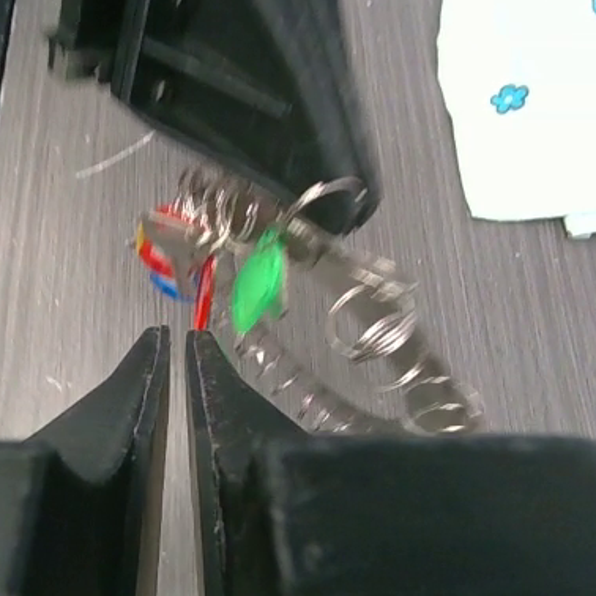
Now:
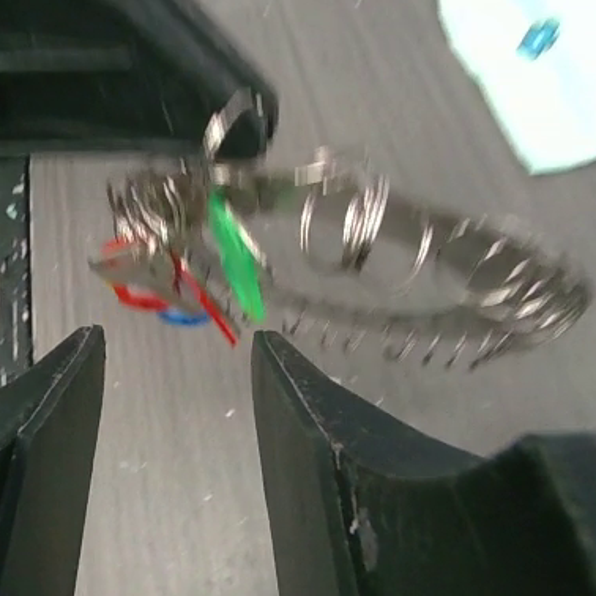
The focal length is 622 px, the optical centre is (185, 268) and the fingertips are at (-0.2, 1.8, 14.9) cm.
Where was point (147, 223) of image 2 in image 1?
[215, 220]
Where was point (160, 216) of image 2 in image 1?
[227, 221]
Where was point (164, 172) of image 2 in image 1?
[255, 197]
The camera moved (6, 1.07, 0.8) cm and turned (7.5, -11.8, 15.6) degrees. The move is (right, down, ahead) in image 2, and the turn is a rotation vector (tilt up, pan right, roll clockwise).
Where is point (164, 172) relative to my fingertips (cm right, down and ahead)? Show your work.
In image 1: (255, 197)
Lens distortion: small
With the camera's turn undone = (255, 197) rotated by (-7.5, 11.8, -15.6) degrees = (375, 242)
Parallax in x = 375 − 164 = 211 px
Pixels from centre = 375 − 185 = 190 px
Depth = (focal length × move right − pixels from centre × move ahead) ÷ parallax = (622 × 6 − 190 × 0.8) ÷ 211 = (3732 − 152) ÷ 211 = 3580 ÷ 211 = 17.0 cm
Right of the camera = (x − centre x) × depth ÷ focal length = (164 − 185) × 17.0 ÷ 622 = -0.6 cm
Down from the camera = (y − centre y) × depth ÷ focal length = (172 − 268) × 17.0 ÷ 622 = -2.6 cm
From the fingertips = (right, down, depth) − fingertips = (-0.6, -2.6, 17.0) − (-0.2, 1.8, 14.9) = (-0.4, -4.4, 2.1) cm
Between the fingers? no
